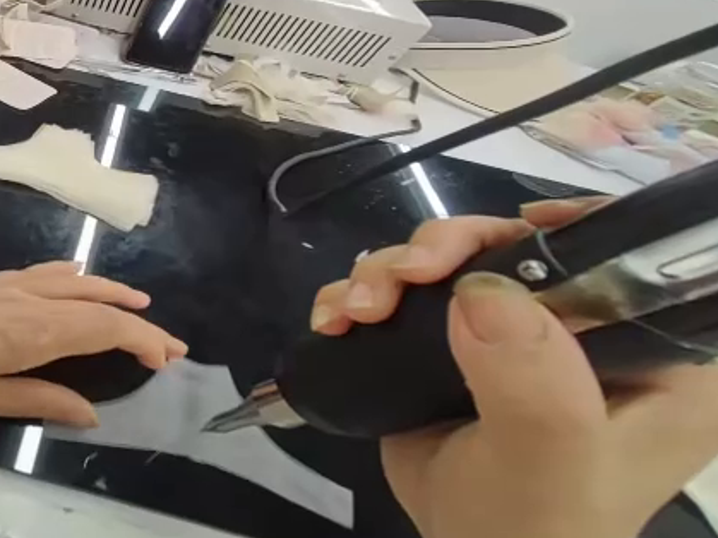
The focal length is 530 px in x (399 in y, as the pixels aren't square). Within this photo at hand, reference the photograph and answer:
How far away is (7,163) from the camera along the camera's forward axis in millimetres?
311

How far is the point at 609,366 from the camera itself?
0.198m

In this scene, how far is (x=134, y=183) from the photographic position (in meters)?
0.357

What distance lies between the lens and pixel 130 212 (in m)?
0.352

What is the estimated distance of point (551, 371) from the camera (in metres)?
0.160

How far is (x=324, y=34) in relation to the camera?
59.2cm

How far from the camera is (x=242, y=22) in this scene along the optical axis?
1.821ft
